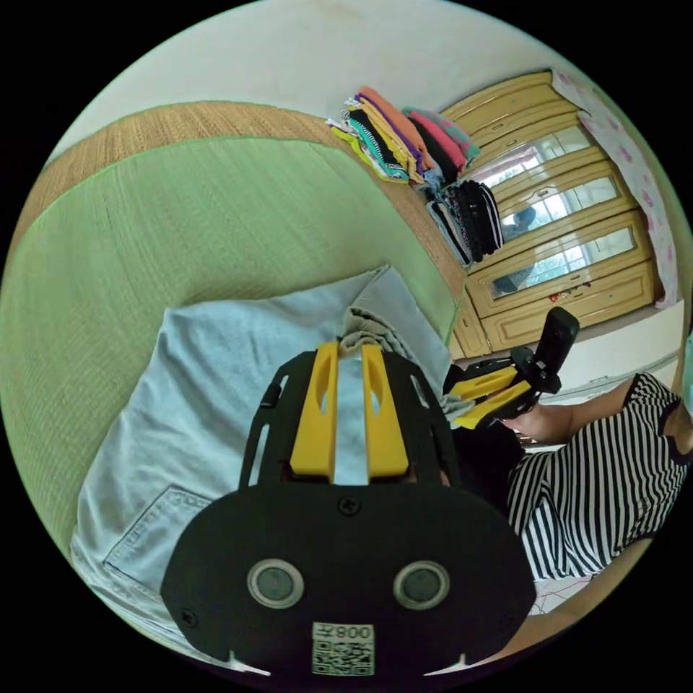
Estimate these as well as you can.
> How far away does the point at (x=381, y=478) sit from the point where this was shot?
roughly 0.061 m
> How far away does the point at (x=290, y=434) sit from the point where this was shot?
roughly 0.071 m
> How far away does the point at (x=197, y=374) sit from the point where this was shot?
roughly 0.128 m
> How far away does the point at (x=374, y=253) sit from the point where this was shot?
roughly 0.315 m
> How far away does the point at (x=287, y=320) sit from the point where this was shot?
roughly 0.185 m
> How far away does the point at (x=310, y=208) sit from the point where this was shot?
roughly 0.249 m
